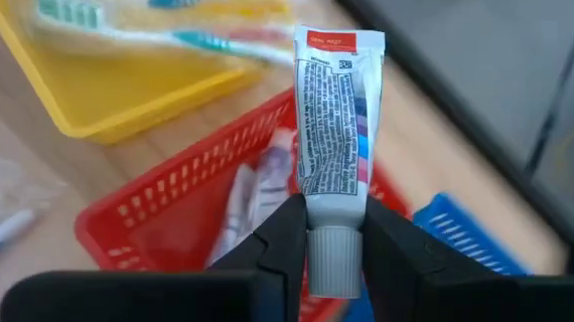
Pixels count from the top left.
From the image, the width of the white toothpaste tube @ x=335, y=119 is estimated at 2.3 centimetres.
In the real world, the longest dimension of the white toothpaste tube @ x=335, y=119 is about 8.5 centimetres.
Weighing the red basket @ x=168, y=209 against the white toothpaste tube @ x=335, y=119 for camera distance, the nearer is the white toothpaste tube.
